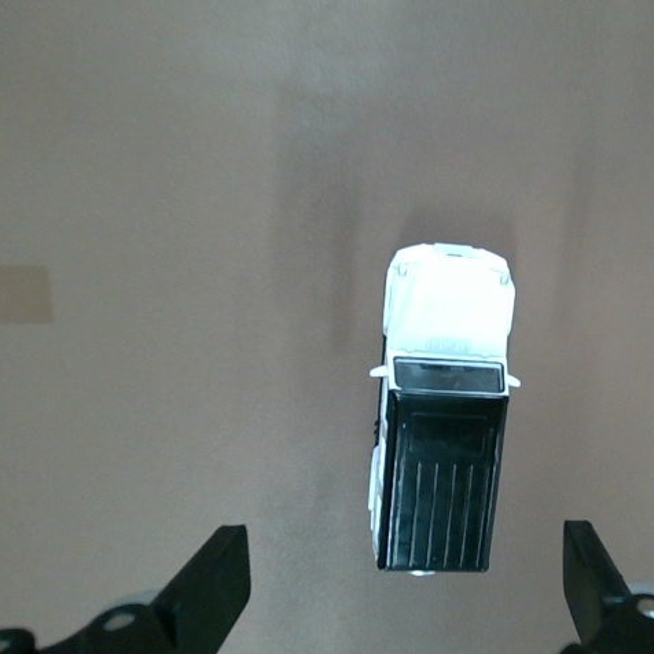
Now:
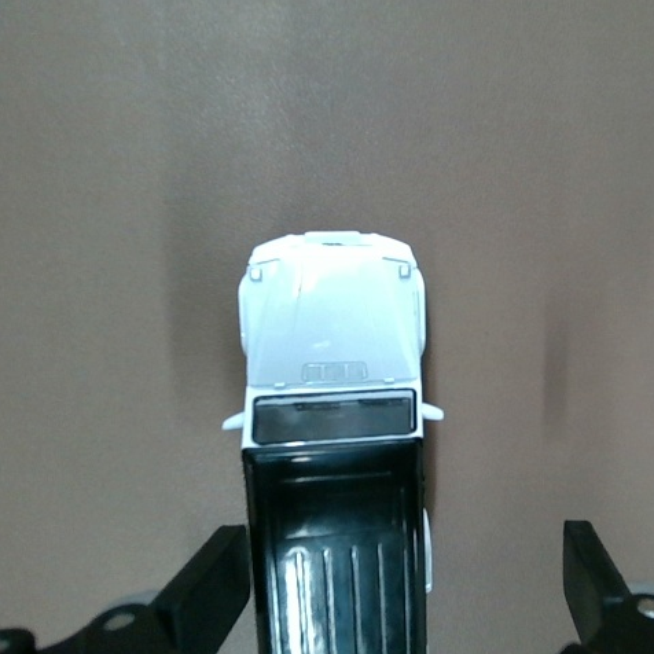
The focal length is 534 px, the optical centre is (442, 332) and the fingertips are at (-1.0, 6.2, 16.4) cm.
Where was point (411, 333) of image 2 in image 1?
[503, 324]
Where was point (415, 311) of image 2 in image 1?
[507, 308]
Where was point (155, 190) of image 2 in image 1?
[328, 195]
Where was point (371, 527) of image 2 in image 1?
[467, 452]
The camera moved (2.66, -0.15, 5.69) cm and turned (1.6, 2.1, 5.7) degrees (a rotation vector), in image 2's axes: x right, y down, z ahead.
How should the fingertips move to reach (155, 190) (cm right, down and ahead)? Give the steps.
Match in image 1: (328, 195)
Lens distortion: small
Corrected for the turn = (328, 195) rotated by (-1.6, -2.1, -5.7) degrees = (296, 223)
Parallax in x = 296 - 155 = 141 px
Pixels from centre = 296 - 442 = -146 px
Depth = (focal length * move right - pixels from centre * move ahead) / parallax = (534 * 2.66 - (-146) * 5.69) / 141 = (1420.44 - (-830.74)) / 141 = 2251.18 / 141 = 16.0 cm
Right of the camera = (x - centre x) * depth / focal length = (155 - 442) * 16.0 / 534 = -8.6 cm
Down from the camera = (y - centre y) * depth / focal length = (190 - 332) * 16.0 / 534 = -4.3 cm
Offset = (right, down, depth) - fingertips = (-8.6, -4.3, 16.0) - (-1.0, 6.2, 16.4) = (-7.6, -10.5, -0.4) cm
Between the fingers? no
